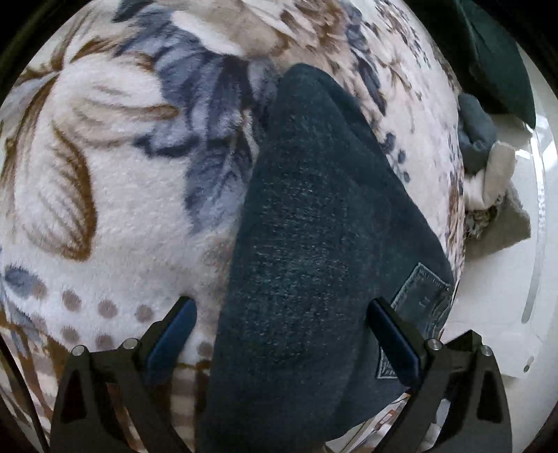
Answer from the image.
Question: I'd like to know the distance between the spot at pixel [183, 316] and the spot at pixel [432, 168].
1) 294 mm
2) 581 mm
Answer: 1

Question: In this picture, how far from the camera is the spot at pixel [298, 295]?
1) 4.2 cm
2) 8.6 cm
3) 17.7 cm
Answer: 2

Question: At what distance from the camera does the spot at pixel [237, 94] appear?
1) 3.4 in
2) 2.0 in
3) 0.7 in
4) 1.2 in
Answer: 1

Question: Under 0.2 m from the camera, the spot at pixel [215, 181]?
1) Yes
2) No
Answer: 1

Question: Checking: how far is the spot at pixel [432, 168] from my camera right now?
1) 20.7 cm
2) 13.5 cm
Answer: 1

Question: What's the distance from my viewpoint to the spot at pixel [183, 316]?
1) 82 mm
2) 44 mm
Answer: 1

